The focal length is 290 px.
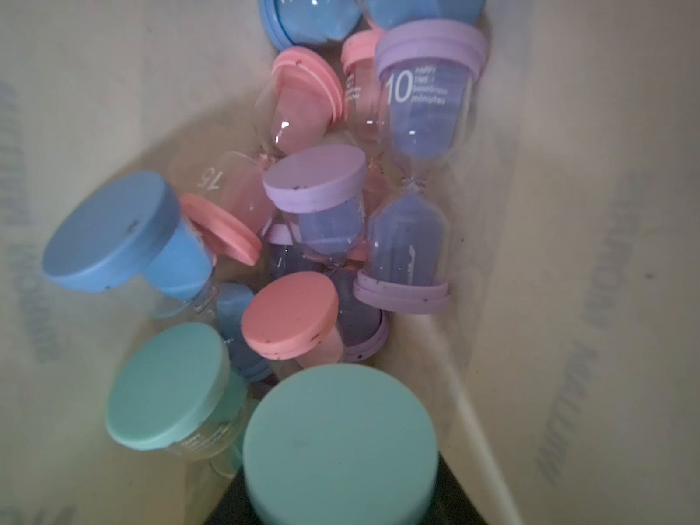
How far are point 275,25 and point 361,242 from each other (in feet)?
0.306

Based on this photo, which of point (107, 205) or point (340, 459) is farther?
point (107, 205)

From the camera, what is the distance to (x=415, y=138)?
0.109 metres

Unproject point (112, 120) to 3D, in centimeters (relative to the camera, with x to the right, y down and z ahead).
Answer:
(-7.2, -4.0, 9.0)

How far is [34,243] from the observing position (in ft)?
0.261

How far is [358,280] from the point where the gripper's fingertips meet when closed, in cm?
5.1

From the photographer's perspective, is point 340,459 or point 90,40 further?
point 90,40

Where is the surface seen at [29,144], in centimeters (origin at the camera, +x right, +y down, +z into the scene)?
(-8.1, -2.8, 7.5)

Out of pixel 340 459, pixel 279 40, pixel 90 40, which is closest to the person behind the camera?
pixel 340 459

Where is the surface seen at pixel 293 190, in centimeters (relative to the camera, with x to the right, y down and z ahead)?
(-2.0, -2.4, 10.5)

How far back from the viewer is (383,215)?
0.117m

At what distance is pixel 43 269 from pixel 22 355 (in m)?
0.023

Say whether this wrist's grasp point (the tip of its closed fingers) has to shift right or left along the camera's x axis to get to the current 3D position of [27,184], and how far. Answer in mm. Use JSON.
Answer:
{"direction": "left", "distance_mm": 85}

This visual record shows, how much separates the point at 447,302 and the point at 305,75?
10.9 cm

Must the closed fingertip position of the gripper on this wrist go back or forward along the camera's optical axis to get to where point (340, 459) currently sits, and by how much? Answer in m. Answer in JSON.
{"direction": "back", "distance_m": 0.036}

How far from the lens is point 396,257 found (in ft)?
0.378

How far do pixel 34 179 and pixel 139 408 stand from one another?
6.5cm

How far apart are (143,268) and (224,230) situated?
1.19 inches

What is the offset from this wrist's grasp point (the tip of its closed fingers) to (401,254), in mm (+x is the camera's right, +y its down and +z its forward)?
(19, -54, 20)

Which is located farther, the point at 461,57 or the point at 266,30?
the point at 266,30

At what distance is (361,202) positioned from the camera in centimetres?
11.6

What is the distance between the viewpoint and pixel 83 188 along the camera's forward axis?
0.087m

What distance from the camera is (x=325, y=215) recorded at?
110 millimetres

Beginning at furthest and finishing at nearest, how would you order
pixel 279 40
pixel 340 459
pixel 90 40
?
pixel 279 40 > pixel 90 40 > pixel 340 459

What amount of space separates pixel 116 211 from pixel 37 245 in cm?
2.1

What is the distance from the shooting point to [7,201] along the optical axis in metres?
0.074

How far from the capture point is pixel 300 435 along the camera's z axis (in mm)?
63
